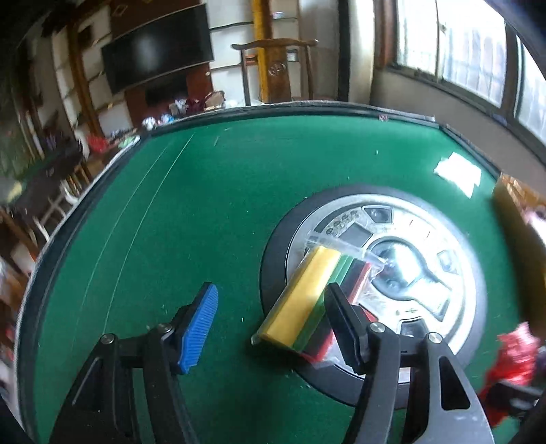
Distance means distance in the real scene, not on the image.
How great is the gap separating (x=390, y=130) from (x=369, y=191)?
26.1 centimetres

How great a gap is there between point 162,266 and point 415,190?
0.999 ft

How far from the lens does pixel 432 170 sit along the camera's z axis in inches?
10.12

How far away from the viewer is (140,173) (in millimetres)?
303

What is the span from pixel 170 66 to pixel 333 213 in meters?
2.304

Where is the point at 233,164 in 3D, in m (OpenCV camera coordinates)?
(-0.052, -0.096, 0.284)

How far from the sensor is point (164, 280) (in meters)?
0.164

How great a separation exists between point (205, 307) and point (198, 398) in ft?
0.250

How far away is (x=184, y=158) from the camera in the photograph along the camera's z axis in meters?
0.317

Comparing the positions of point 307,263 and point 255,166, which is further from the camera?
point 255,166

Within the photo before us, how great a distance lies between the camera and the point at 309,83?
0.959 meters

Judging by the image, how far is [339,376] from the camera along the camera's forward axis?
0.342 feet

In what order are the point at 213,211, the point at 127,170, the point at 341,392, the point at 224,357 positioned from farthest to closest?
the point at 127,170 > the point at 213,211 > the point at 224,357 > the point at 341,392

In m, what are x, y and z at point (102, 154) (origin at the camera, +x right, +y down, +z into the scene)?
(-1.904, -0.880, 1.700)

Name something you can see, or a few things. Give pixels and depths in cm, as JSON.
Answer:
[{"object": "sponge pack", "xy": [304, 301], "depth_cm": 12.4}]

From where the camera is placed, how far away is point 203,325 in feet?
0.277

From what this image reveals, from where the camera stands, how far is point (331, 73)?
154.5cm

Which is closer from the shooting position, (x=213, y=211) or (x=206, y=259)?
(x=206, y=259)
